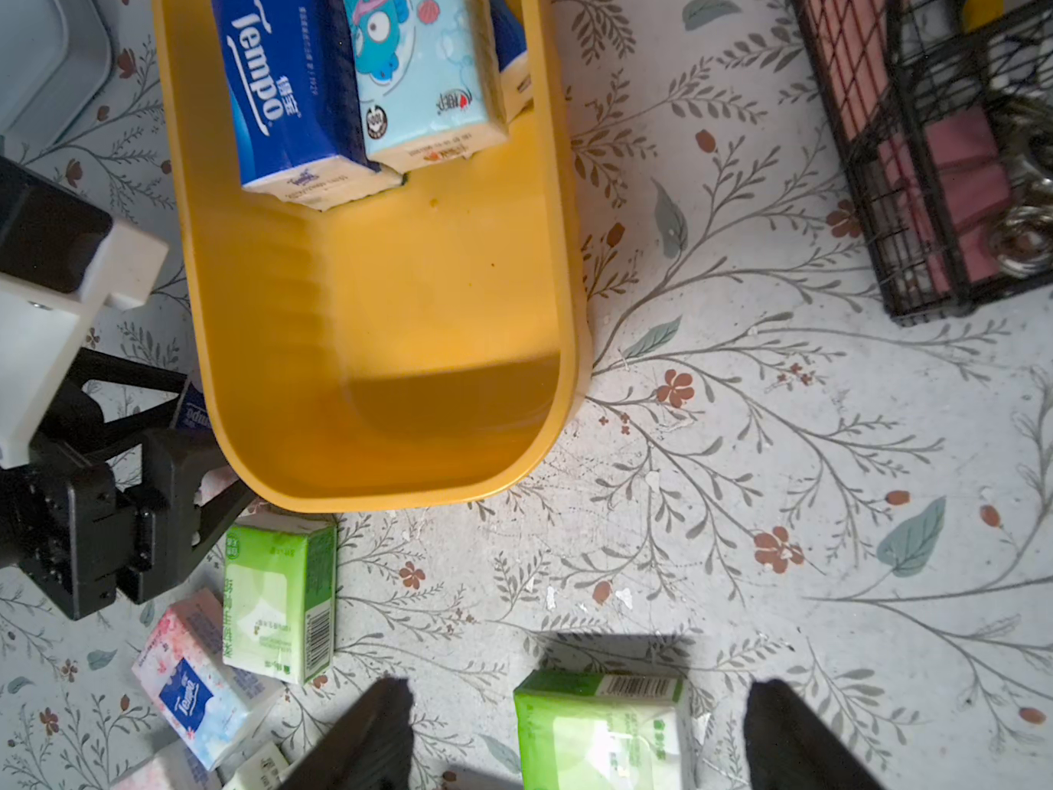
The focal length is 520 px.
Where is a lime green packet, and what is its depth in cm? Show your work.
Pixel: (604, 729)
Edge pixels: (520, 750), (691, 760)
Apparent size = √((691 - 520)² + (760 - 750)²) = 171 px
True size ≈ 7.4 cm
Distance = focal length × true size / apparent size = 520 × 7.4 / 171 = 22.5 cm
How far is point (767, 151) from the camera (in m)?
0.21
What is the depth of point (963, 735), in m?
0.20
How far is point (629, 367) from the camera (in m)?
0.23
